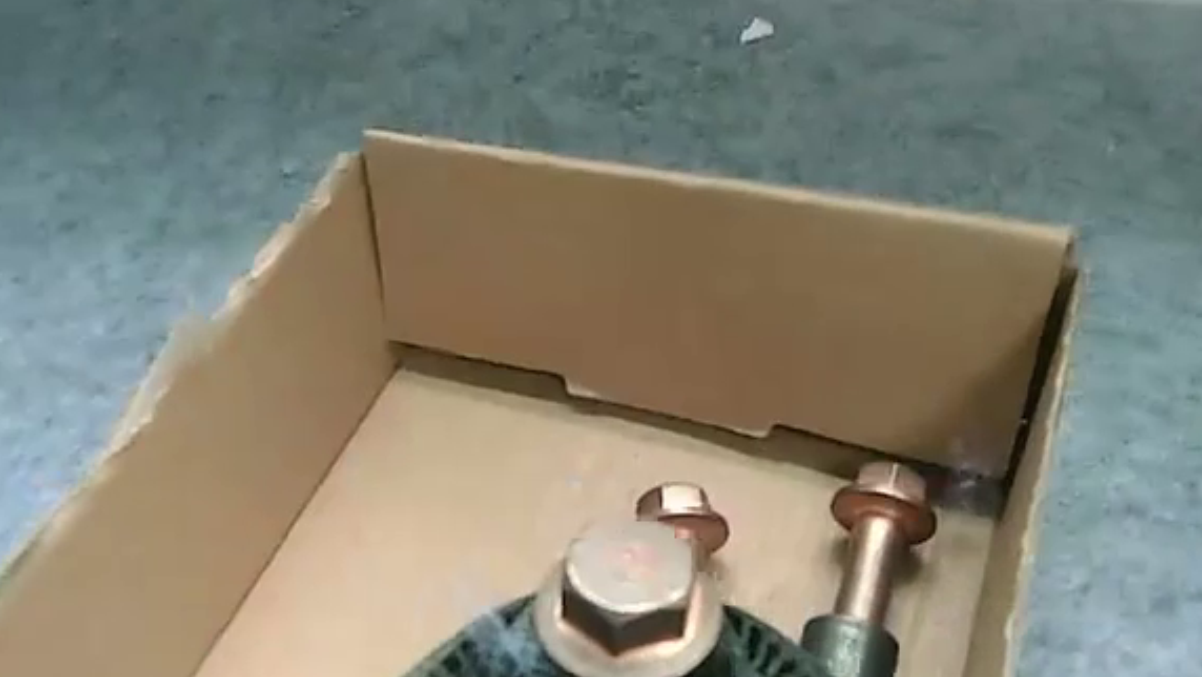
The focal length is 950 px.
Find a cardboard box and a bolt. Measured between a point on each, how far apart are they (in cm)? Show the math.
Cardboard box: at (318, 490), depth ~ 21.9 cm
Bolt: at (883, 511), depth ~ 18.1 cm
Difference across the image ~ 12.2 cm
Depth difference = 21.9 - 18.1 = 3.8 cm
Straight-line distance = sqrt(difference across the image**2 + depth difference**2) = sqrt(12.2**2 + 3.8**2) = 12.8 cm
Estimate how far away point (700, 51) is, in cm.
29.9
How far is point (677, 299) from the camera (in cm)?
19.5
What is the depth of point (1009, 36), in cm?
28.3
